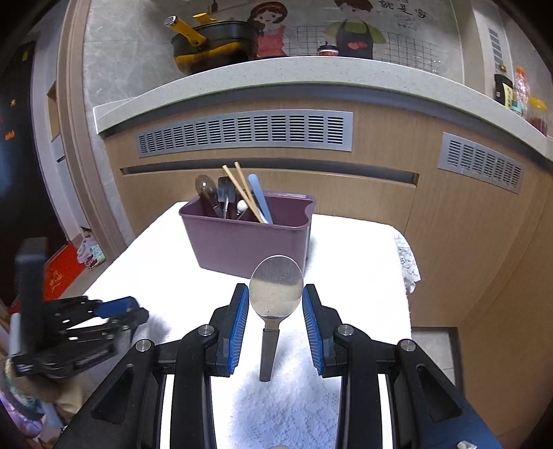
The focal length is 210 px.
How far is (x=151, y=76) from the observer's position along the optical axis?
2.021ft

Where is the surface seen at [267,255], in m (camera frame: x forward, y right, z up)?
(0.276, -0.010, -0.027)

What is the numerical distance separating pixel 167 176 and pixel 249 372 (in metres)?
0.54

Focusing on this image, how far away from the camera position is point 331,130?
0.36 meters

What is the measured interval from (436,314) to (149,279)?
0.83 meters

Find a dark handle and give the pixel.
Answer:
[269, 354]

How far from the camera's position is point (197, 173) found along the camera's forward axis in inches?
19.90

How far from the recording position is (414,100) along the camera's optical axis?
272 mm

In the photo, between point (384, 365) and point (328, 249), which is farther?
point (328, 249)

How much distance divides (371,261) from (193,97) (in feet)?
1.65

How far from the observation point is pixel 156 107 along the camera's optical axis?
39.3 centimetres

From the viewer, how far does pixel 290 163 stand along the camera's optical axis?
435mm

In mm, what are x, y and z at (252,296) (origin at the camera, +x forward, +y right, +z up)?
(133, -15, -40)

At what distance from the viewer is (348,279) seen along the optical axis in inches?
11.94

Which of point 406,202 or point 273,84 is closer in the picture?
point 273,84

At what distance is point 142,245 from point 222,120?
321 mm

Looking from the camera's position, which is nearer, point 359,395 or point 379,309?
point 359,395

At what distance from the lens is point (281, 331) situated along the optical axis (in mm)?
242

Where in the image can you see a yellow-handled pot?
(207, 41)
